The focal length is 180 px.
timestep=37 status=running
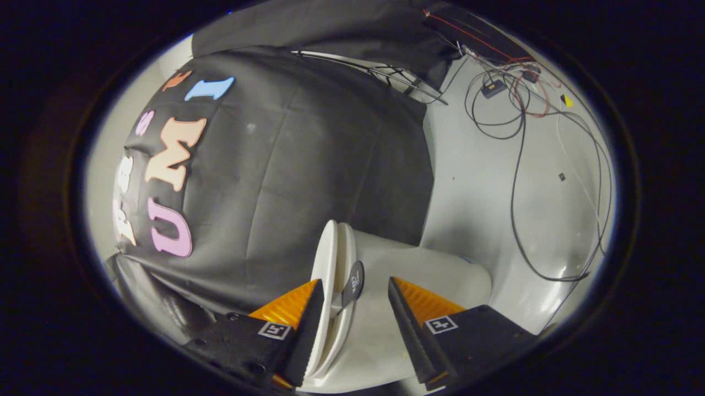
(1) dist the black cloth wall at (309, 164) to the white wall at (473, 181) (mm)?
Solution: 471 millimetres
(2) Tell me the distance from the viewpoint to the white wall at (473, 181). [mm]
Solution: 361 millimetres
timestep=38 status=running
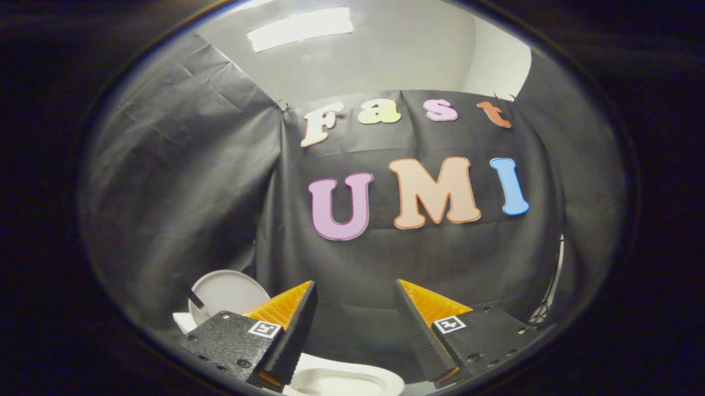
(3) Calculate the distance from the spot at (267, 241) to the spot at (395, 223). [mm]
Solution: 556 millimetres
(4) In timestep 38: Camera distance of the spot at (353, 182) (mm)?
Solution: 750 millimetres
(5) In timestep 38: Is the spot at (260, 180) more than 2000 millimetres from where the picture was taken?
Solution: no
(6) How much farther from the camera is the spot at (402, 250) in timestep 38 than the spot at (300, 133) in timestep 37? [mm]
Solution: 80 millimetres
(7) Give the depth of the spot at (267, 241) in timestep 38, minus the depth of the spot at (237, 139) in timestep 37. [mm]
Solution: 217 millimetres
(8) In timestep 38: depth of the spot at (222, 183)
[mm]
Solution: 608 millimetres
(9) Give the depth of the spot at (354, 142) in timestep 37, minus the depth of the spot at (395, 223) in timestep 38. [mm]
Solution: -90 millimetres
